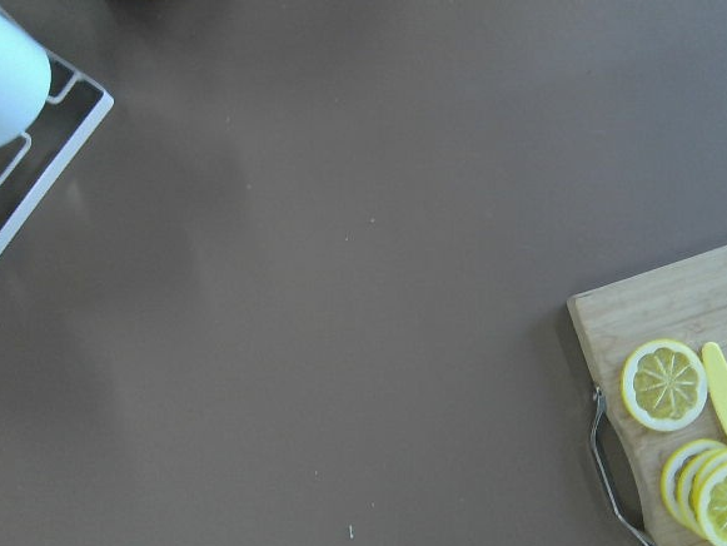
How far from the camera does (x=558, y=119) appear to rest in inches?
16.73

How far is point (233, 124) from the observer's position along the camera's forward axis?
16.60 inches

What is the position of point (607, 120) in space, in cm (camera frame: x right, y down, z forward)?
(18.0, -11.2, 42.5)

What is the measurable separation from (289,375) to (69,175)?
0.689 feet

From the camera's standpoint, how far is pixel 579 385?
0.399 meters

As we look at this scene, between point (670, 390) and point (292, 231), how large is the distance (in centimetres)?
27.5

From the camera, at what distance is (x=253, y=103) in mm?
424

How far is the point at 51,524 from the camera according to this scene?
1.260ft

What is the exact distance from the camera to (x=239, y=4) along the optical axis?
0.434 m

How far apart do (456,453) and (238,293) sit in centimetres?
18.5

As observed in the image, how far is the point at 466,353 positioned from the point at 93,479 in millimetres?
263

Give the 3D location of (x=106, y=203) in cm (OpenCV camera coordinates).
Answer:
(-18.0, -4.9, 41.3)

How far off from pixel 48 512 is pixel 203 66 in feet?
1.061

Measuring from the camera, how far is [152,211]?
0.413m

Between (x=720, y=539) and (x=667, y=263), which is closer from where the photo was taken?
(x=720, y=539)

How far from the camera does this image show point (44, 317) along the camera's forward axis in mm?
402

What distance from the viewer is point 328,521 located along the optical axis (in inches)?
15.17

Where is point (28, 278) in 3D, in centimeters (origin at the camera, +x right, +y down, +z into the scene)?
(-23.1, 0.4, 40.6)

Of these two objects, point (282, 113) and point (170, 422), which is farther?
point (282, 113)

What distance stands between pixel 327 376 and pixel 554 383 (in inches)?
6.18
